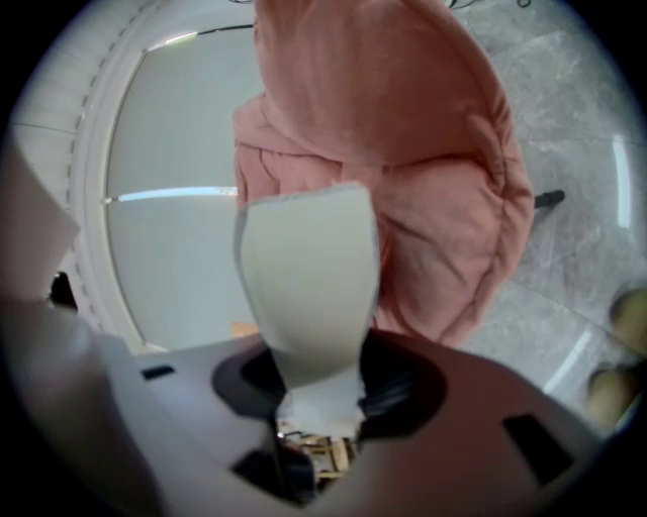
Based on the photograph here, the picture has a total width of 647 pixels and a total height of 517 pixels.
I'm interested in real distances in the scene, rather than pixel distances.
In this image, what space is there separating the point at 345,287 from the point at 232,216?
3.690 feet

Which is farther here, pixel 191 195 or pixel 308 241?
pixel 191 195

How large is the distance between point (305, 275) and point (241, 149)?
0.675 m

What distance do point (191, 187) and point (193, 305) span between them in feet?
3.215

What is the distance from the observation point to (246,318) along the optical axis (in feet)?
3.880

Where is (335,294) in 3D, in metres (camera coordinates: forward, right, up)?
(0.072, 0.004, -0.019)

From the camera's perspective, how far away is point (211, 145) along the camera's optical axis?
2.472 ft

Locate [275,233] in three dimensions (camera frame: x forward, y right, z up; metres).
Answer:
(0.067, -0.023, 0.010)

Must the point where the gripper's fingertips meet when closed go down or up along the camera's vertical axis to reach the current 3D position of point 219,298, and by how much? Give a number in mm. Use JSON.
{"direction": "down", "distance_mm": 308}

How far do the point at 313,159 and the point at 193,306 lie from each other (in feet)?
4.947

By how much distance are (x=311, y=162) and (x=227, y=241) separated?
900mm

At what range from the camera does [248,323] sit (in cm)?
94.7

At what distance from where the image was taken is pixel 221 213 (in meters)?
0.912

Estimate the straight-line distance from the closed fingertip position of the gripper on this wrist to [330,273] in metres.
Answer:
0.058

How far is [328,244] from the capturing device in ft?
0.224

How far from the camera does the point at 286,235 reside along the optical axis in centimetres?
6.7

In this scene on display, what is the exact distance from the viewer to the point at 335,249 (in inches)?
2.71

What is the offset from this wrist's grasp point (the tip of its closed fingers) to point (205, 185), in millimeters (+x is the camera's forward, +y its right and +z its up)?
(720, -824, 531)

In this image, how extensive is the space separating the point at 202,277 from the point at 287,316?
1.351 metres

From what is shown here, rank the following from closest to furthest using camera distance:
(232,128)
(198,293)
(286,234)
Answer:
(286,234)
(232,128)
(198,293)

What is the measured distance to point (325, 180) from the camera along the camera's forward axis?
16.12 inches

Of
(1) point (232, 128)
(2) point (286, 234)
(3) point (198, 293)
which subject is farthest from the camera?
(3) point (198, 293)

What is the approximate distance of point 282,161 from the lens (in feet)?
1.488

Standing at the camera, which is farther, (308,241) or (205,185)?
(205,185)

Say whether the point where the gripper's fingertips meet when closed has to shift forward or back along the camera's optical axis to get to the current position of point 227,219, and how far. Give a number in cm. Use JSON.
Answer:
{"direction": "forward", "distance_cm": 82.8}

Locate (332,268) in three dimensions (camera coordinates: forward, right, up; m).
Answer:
(0.070, 0.002, -0.006)

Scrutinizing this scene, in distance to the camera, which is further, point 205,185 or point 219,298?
point 219,298
